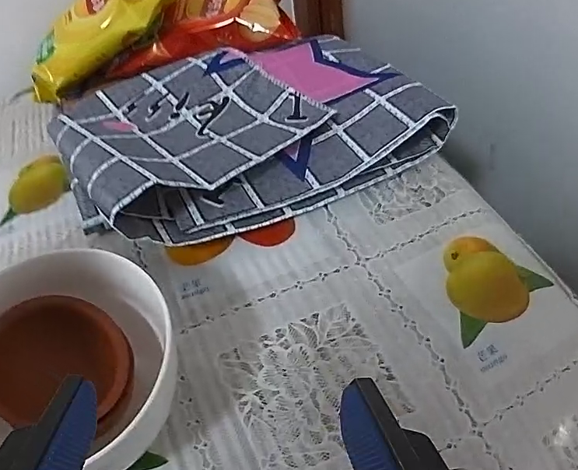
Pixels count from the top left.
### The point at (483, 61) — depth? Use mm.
About 419mm from the camera.

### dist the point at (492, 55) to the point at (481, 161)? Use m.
My estimate is 0.120m.

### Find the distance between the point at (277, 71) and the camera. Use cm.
Approximately 36.9cm.

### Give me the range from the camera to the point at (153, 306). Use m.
It's 0.206m away.

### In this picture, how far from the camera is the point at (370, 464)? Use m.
The point at (370, 464) sits about 0.091m away.

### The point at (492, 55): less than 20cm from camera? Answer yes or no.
no

